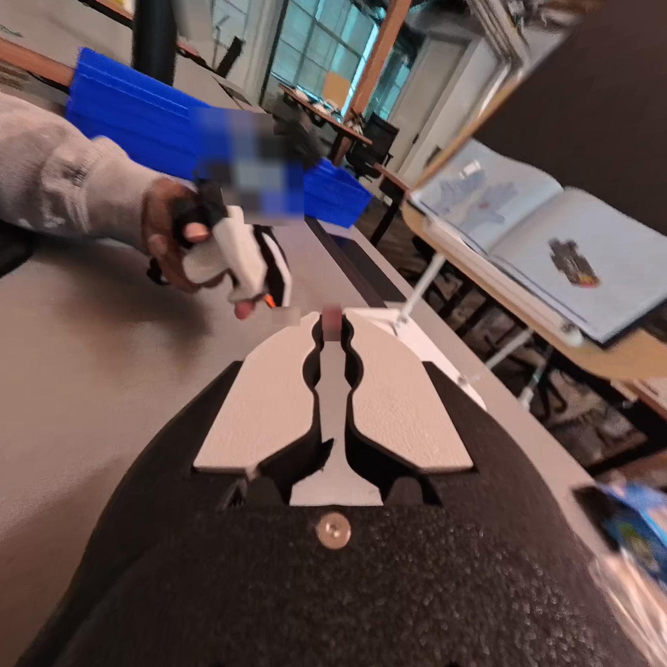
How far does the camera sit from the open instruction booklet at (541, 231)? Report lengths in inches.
About 11.5 in
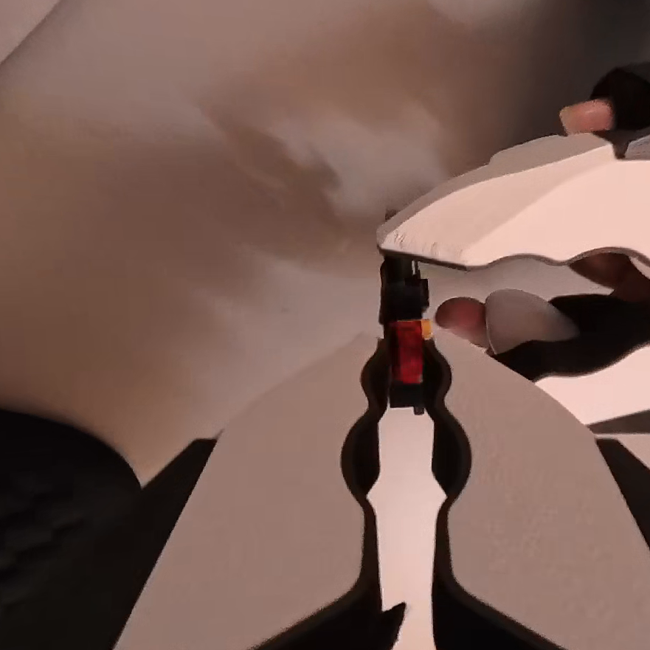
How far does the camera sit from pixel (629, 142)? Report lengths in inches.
About 5.0 in
